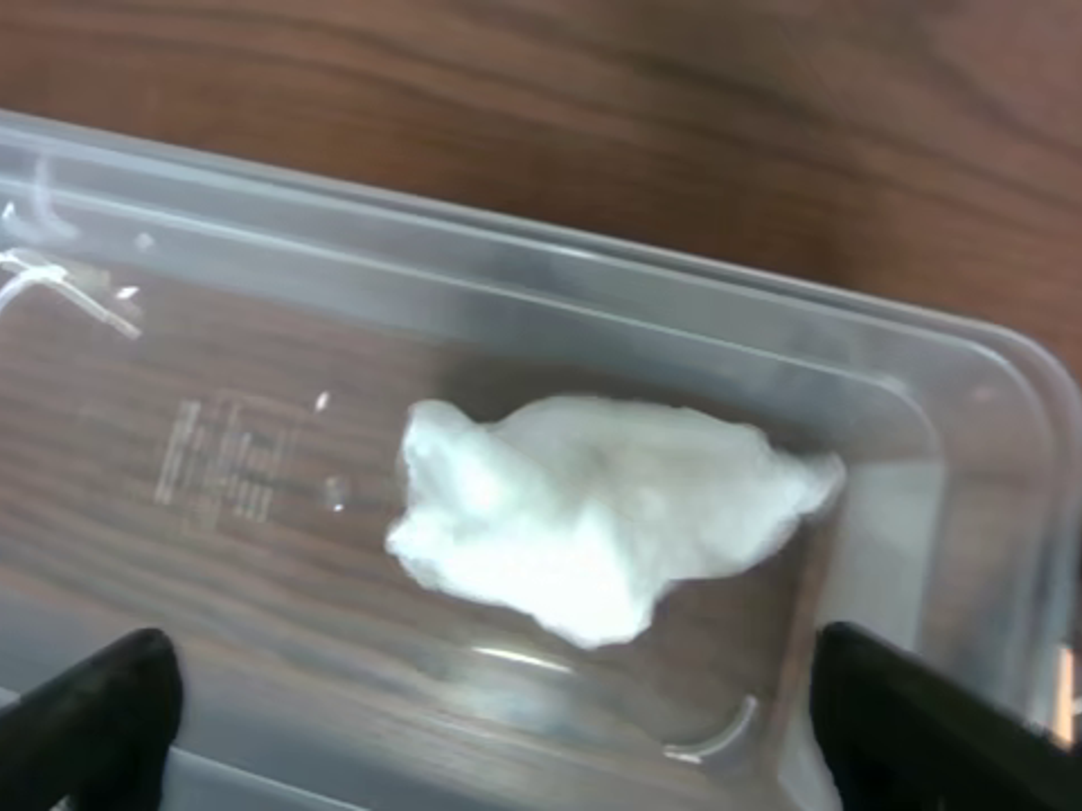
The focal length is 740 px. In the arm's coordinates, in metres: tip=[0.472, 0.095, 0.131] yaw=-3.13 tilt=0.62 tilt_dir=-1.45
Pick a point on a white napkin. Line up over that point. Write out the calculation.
White napkin: pixel (596, 498)
Going straight down, the gripper lands at: (521, 592)
Error right in the picture: about 0.019 m
Error up in the picture: about 0.025 m
Picture right, in the arm's axes = (cos(yaw), sin(yaw)) = (cos(-3.13), sin(-3.13)) = (-1.000, -0.012)
Picture up, in the arm's axes = (-sin(yaw), cos(yaw)) = (0.012, -1.000)
Move = error right * picture right + error up * picture up = 0.019 * (-1.000, -0.012) + 0.025 * (0.012, -1.000) = (-0.019, -0.025) m
Target = tip + move = (0.472, 0.095) + (-0.019, -0.025) = (0.453, 0.070) m
Distance to move = sqrt((-0.019)^2 + (-0.025)^2) = 0.031 m
Already lined up (within 0.02 m)? 0.031 >= 0.02, so no
